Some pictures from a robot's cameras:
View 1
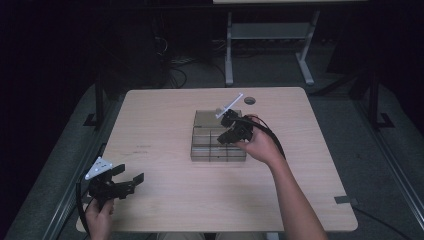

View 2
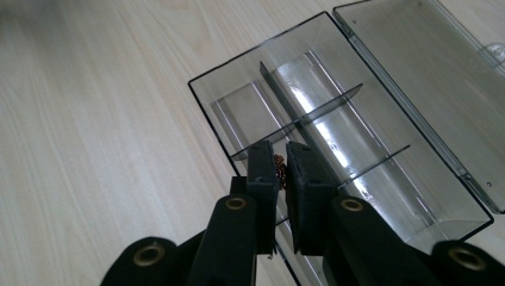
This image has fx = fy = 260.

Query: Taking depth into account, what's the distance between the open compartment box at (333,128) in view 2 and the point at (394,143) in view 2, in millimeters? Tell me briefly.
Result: Roughly 51mm.
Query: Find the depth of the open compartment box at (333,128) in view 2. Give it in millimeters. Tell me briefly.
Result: 223mm or so.
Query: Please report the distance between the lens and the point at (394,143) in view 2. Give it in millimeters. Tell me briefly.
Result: Around 216mm.
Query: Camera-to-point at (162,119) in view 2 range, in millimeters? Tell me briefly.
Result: 237mm.
